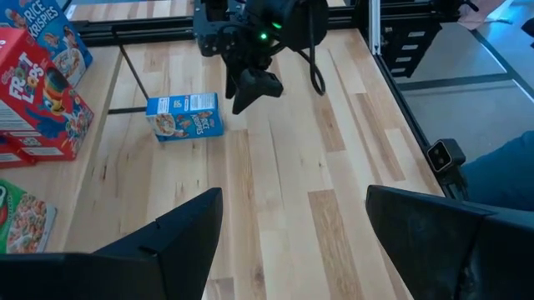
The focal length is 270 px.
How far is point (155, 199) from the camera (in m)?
0.447
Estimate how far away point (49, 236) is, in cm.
26.5
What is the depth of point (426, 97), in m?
1.823
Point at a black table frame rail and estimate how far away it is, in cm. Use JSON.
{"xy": [415, 12], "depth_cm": 73.8}
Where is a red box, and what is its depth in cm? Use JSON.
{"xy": [47, 115], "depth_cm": 27.0}
